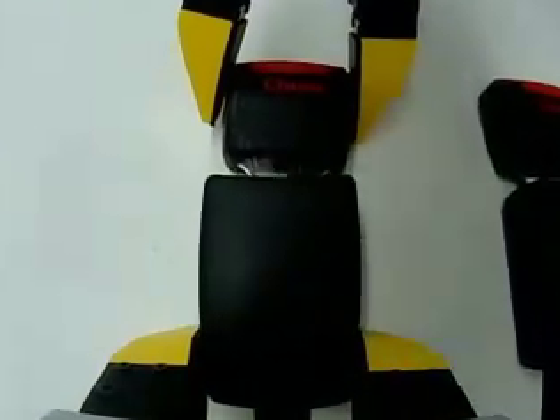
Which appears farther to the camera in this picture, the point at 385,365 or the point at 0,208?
the point at 0,208

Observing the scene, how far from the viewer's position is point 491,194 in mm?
155

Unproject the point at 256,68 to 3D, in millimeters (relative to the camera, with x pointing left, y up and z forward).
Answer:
(10, 56, 142)

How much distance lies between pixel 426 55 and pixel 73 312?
0.216 m

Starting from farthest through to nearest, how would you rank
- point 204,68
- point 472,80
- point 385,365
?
point 472,80
point 204,68
point 385,365

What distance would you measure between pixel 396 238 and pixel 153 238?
3.89 inches

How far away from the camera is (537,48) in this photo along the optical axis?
190 millimetres

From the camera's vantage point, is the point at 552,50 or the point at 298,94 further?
the point at 552,50

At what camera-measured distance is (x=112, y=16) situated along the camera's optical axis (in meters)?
0.196

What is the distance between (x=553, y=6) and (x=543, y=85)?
159 millimetres

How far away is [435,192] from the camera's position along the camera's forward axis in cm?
15.5

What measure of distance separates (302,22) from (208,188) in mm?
128

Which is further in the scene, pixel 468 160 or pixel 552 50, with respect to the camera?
pixel 552 50

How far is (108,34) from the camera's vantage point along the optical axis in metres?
0.190

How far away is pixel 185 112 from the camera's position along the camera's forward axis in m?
0.169

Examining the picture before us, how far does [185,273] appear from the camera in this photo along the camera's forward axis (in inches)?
5.66

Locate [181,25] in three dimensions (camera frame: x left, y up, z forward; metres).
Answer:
(0.037, 0.068, 0.124)

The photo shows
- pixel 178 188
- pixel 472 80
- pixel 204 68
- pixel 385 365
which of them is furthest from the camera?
pixel 472 80

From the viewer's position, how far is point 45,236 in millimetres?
147

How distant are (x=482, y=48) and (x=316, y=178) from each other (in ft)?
0.510

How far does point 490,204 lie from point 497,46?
0.110m

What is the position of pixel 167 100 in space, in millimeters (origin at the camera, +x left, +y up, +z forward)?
(55, 53, 172)

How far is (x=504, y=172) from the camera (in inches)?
5.96
